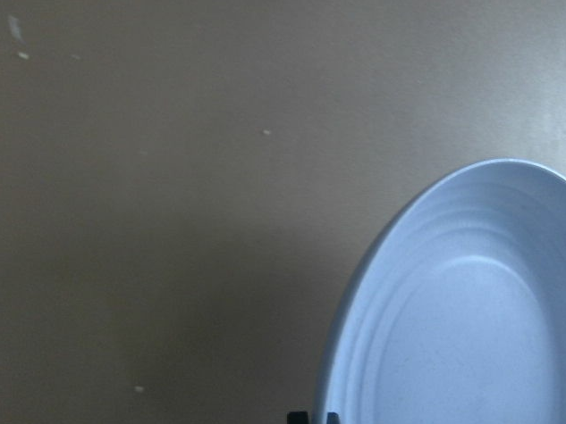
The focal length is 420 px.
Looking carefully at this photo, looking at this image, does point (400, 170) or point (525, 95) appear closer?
point (400, 170)

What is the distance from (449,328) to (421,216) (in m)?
0.058

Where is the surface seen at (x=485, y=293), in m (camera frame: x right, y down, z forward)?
(0.099, 0.040, 0.202)

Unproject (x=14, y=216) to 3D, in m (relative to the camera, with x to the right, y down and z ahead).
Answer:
(-0.114, 0.002, 0.176)

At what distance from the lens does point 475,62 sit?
0.936 ft

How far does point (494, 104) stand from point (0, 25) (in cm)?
29.4

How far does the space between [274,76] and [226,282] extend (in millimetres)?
113

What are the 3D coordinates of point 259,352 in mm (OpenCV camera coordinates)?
(-13, 77, 228)

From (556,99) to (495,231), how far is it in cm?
19.4

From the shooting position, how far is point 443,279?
19.1cm

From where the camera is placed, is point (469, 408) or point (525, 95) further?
point (525, 95)

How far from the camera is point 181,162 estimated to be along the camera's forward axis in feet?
0.673

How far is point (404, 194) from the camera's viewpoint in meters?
0.265

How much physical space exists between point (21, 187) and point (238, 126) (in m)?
0.102

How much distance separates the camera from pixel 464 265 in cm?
19.7

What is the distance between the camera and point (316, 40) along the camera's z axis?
0.233 meters

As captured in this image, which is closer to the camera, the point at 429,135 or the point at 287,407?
the point at 287,407

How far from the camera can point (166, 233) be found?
8.02 inches

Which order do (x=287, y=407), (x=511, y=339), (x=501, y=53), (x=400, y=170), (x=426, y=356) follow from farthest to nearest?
1. (x=501, y=53)
2. (x=400, y=170)
3. (x=287, y=407)
4. (x=511, y=339)
5. (x=426, y=356)

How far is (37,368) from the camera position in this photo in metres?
0.182

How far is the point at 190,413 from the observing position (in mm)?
213

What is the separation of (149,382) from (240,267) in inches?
2.81

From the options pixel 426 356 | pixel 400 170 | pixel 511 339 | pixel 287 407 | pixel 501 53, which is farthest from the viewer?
pixel 501 53
